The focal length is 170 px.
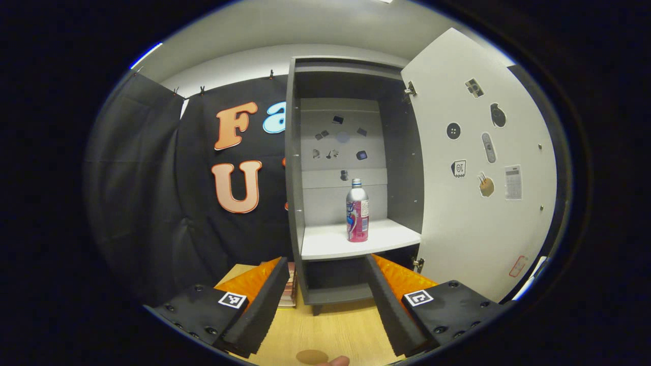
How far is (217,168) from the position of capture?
78.6 centimetres

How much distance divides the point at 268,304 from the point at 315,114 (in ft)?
2.350

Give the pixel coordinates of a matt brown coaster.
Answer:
[311, 356]

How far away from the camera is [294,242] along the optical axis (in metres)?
0.341

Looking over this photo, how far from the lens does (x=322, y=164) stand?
0.647 metres

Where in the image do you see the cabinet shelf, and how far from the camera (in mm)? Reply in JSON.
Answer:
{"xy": [325, 243], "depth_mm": 429}

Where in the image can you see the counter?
[325, 330]

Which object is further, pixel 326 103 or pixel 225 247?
pixel 225 247

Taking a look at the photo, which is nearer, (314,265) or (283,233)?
(314,265)

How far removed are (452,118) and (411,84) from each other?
205 millimetres

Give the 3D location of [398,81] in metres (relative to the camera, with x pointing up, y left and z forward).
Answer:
(0.396, -0.247, 0.392)

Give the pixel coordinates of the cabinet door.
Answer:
[478, 203]

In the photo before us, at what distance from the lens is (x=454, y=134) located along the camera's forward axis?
0.826 feet

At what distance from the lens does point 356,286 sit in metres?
0.439

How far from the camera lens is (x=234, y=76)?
79.4cm

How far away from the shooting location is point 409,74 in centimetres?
33.5

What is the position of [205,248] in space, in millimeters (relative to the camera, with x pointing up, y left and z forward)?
(-450, 758, 758)

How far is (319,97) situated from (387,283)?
0.745 meters

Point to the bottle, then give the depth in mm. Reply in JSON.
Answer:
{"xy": [357, 213], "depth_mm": 411}

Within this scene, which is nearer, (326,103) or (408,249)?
(408,249)

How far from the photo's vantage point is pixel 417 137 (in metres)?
0.403

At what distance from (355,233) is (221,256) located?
0.970 m
